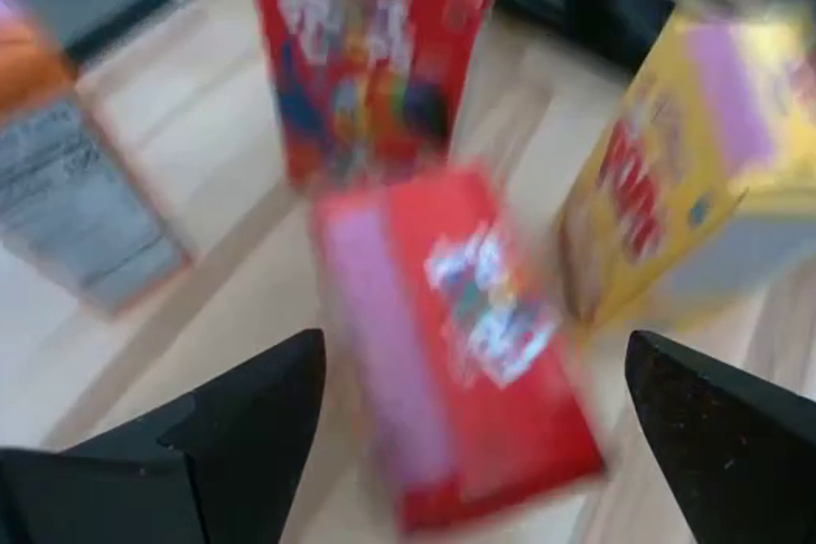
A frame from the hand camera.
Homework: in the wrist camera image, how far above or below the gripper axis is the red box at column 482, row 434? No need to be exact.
Down by 3 millimetres.
